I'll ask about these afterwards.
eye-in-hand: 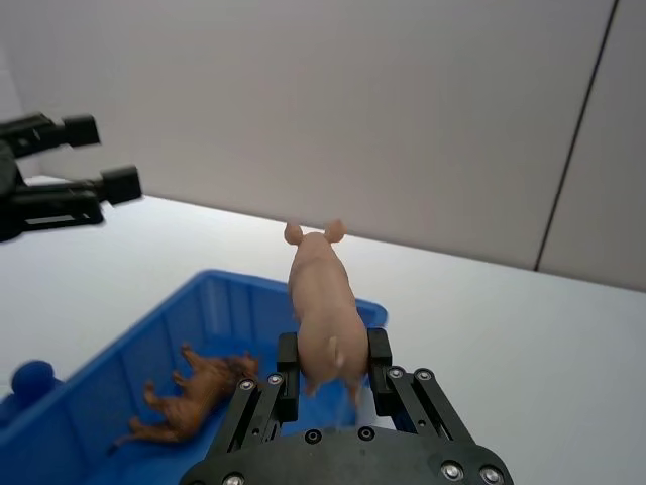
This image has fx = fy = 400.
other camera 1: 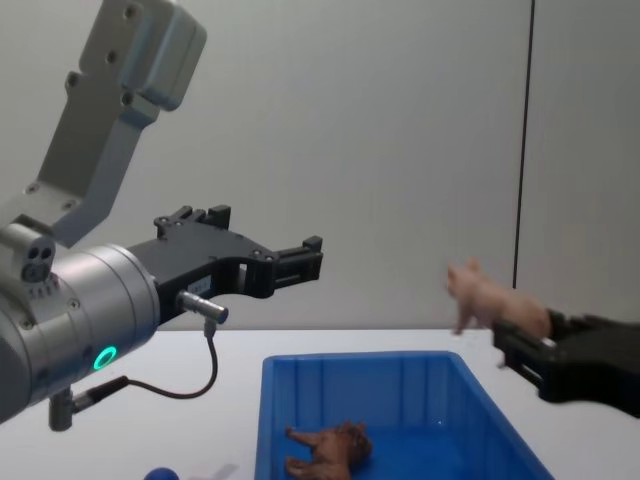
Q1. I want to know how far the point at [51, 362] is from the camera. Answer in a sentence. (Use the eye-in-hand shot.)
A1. The distance between the lens and the point at [51, 362] is 0.377 meters.

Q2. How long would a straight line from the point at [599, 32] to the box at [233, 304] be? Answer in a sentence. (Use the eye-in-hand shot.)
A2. The estimated distance from the box at [233, 304] to the point at [599, 32] is 0.458 meters.

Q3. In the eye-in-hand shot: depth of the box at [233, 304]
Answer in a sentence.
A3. Along the camera's viewing axis, the box at [233, 304] is 0.377 meters out.

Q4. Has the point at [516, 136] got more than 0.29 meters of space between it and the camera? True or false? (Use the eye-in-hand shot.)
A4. True.

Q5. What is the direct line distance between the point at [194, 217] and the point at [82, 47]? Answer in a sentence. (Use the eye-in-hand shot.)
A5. The point at [194, 217] and the point at [82, 47] are 0.350 meters apart.

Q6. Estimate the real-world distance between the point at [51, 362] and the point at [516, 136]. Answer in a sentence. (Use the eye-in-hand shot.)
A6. The 3D distance between the point at [51, 362] and the point at [516, 136] comes to 0.554 meters.

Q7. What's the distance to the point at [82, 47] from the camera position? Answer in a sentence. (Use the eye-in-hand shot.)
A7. The depth of the point at [82, 47] is 0.666 meters.

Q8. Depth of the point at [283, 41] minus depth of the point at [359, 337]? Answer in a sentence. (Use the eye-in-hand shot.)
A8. The range offset of the point at [283, 41] beyond the point at [359, 337] is 0.377 meters.

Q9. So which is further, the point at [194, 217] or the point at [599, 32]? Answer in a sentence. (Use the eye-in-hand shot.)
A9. From the camera's viewpoint, the farther of the point at [194, 217] and the point at [599, 32] is the point at [194, 217].

